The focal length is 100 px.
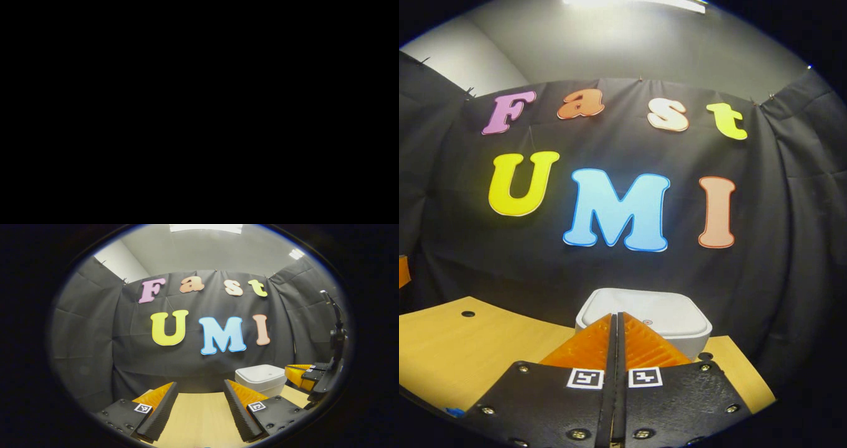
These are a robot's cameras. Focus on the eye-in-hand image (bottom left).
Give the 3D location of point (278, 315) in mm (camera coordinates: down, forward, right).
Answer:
(-316, 867, 938)

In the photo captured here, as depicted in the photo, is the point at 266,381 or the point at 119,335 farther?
the point at 119,335

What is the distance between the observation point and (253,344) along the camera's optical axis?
842 mm

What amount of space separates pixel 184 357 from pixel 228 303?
0.717m

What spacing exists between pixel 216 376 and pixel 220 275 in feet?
4.088

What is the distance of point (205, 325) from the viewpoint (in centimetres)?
85.5

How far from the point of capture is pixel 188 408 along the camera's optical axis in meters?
0.498

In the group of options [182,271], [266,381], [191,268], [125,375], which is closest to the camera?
[266,381]

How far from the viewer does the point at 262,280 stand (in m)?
1.005

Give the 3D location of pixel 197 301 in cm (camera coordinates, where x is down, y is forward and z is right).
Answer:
(-41.3, 91.0, -1.3)

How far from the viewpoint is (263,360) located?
32.20 inches

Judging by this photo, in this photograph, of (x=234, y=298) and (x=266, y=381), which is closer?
(x=266, y=381)

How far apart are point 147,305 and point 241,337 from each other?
991mm

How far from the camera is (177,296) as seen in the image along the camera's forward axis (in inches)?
36.05

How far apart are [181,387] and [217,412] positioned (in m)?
0.432

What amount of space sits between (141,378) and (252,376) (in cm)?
95.1

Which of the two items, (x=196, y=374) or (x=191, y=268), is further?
(x=191, y=268)

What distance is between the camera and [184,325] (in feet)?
2.845

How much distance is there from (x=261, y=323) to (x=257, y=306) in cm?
24.0

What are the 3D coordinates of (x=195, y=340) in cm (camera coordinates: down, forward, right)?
(1.5, 84.6, -2.5)

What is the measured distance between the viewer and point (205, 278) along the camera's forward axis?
3.128 feet

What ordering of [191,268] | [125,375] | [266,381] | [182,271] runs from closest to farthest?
1. [266,381]
2. [125,375]
3. [182,271]
4. [191,268]

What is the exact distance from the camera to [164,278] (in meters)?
0.939
